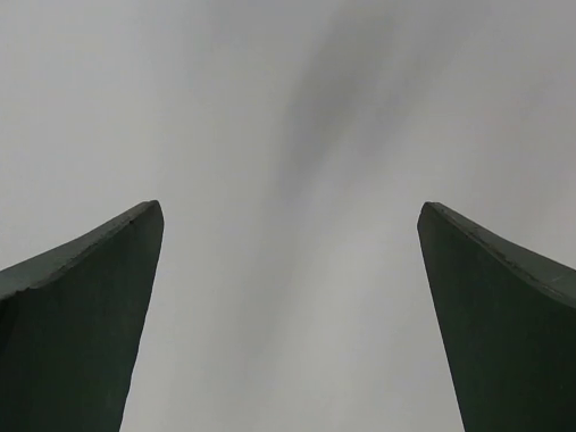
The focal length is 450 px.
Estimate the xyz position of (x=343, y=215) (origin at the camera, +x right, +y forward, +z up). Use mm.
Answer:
(37, 300, 2)

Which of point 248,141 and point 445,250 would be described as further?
point 248,141

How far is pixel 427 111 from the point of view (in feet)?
0.925

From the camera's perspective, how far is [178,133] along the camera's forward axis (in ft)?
0.997

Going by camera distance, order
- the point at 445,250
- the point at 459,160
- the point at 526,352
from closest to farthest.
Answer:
the point at 526,352, the point at 445,250, the point at 459,160

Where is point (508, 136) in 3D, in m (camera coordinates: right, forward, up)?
(0.139, 0.279, 0.050)

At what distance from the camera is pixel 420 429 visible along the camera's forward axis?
12.67 inches

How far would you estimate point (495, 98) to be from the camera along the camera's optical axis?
0.276 meters

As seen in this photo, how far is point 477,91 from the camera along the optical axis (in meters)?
0.276

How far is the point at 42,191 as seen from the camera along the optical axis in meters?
0.324

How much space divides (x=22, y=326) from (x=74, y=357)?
0.066ft

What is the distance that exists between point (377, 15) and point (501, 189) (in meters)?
0.136

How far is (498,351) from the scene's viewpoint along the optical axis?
9.7cm

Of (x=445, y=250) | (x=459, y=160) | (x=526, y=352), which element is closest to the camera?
(x=526, y=352)

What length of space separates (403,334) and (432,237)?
19.3 cm

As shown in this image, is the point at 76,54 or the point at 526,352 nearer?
the point at 526,352

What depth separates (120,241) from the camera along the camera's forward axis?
11.6 centimetres

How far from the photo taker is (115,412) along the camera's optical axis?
11.7 cm

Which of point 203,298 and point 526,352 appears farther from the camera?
point 203,298

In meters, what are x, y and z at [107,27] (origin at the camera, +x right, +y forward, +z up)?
(-0.122, 0.298, 0.128)

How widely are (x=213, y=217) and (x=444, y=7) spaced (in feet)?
0.660

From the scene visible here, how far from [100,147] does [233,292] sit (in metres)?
0.138

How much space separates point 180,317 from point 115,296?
0.734ft
